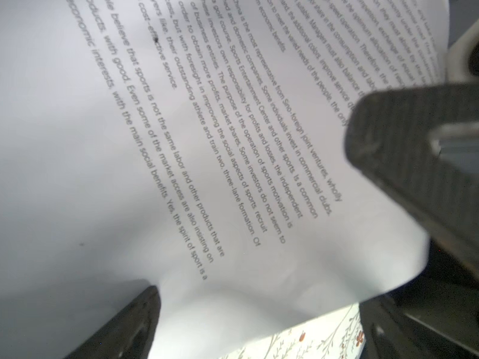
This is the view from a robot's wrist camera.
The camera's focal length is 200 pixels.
<question>Tell me if the paper at pixel 159,164 is further right than the fingers.</question>
<answer>no</answer>
<question>In the wrist cam, what up/down offset separates the end effector's pointing axis from the paper at pixel 159,164, in inches? Round it.</question>
<answer>up: 2</answer>
<question>Along the line the hand is pointing, how far ahead of the fingertips does the paper at pixel 159,164 lie, in inches? Round it. Leave out the unit.</question>
<answer>1</answer>
